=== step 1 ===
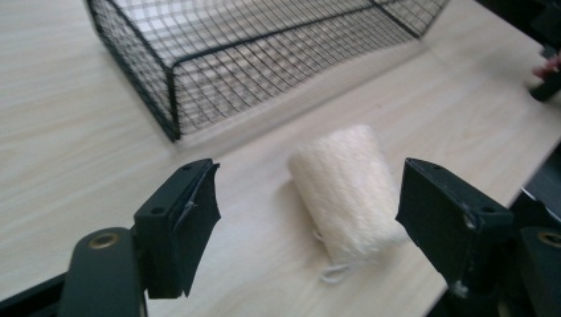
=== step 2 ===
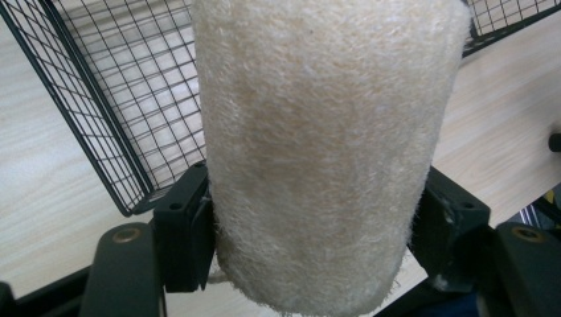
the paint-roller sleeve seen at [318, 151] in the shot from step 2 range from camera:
51 millimetres.
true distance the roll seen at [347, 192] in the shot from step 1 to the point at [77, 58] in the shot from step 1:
254 millimetres.
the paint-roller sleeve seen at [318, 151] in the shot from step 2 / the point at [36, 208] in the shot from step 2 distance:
230 millimetres.
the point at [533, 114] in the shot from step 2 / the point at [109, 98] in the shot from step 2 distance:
453 millimetres.
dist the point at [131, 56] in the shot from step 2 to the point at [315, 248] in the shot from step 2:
211 millimetres.
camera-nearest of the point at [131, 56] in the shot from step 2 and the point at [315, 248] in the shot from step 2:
The point at [315, 248] in the shot from step 2.
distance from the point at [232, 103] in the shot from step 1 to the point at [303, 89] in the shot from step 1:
77 millimetres.
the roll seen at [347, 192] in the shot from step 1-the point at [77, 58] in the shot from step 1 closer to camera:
The roll seen at [347, 192] in the shot from step 1.
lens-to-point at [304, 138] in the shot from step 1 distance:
258 millimetres.
